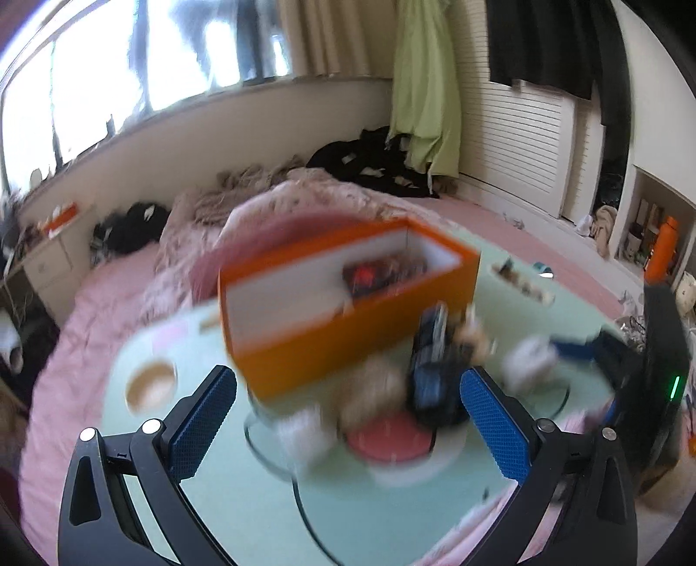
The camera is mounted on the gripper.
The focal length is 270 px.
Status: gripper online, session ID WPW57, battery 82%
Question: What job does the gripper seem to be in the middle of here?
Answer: Possibly tidying up scattered items into a box

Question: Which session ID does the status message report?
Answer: WPW57

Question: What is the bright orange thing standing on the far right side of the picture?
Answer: An orange bottle

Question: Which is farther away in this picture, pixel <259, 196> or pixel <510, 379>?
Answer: pixel <259, 196>

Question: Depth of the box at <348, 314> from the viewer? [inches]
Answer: 7.5 in

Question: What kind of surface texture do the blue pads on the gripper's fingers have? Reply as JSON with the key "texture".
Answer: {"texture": "small repeated dots or bumps"}

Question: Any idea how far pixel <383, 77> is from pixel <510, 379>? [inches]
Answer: 58.7 in

